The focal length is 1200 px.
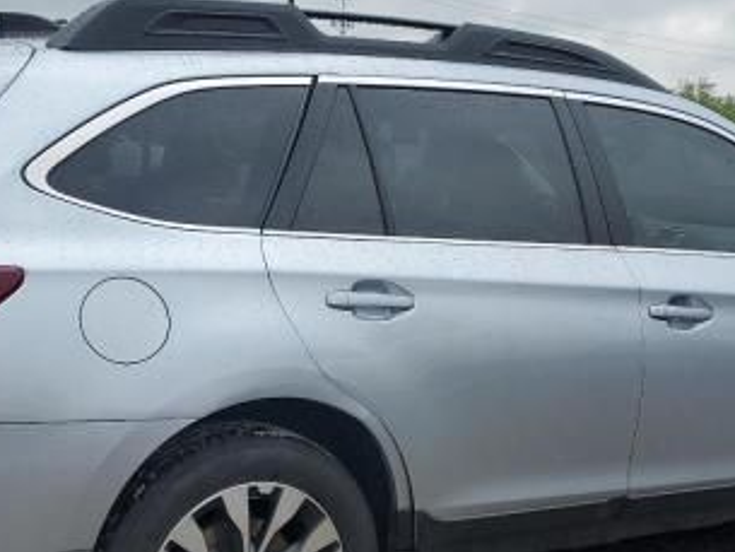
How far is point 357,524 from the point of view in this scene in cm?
291

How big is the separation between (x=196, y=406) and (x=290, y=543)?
1.48ft

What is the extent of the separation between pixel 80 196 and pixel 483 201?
1.12m

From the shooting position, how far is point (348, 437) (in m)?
2.97

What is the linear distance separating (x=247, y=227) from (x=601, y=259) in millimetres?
1087

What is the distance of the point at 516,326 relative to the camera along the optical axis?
3.14 m

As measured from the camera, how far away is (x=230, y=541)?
2758 mm

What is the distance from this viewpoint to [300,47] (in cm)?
314

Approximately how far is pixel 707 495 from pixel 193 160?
6.22 ft

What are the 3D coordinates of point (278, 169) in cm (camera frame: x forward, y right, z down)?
(297, -22, -26)

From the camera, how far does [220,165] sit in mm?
2893

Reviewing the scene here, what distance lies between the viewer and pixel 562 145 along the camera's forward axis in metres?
3.48

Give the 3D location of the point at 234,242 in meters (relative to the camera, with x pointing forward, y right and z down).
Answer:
(2.81, -0.31, -0.08)

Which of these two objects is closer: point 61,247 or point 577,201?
point 61,247

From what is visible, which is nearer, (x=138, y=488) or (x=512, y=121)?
(x=138, y=488)

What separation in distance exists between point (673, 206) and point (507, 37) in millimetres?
716

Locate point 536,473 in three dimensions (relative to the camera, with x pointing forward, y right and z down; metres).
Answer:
(3.25, 0.46, 0.54)

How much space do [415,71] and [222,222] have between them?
2.54 feet

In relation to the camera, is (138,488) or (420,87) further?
(420,87)

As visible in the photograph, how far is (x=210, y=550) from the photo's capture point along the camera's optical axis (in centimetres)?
273

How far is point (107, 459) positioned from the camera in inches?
101
